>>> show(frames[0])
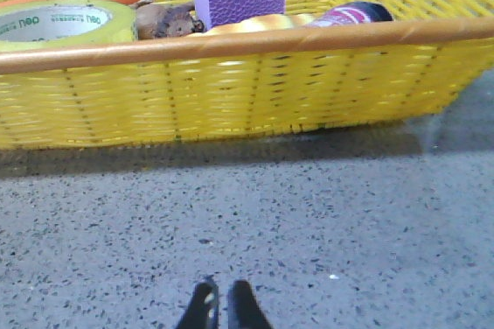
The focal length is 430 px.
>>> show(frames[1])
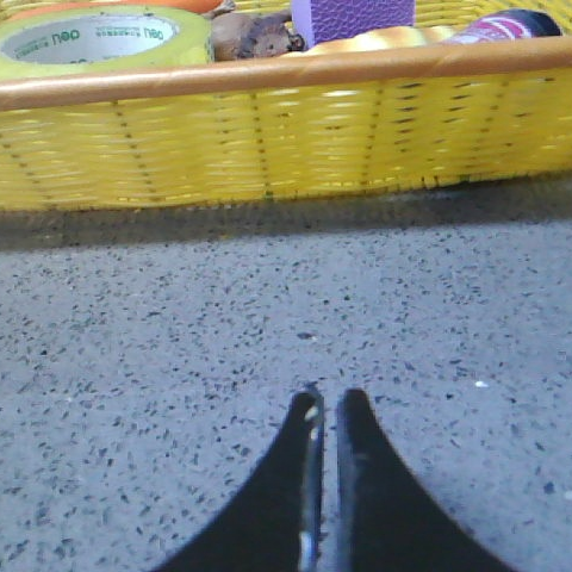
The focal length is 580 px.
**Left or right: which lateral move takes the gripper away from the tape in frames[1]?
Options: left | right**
right

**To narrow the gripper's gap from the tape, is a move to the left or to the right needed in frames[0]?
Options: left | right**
left

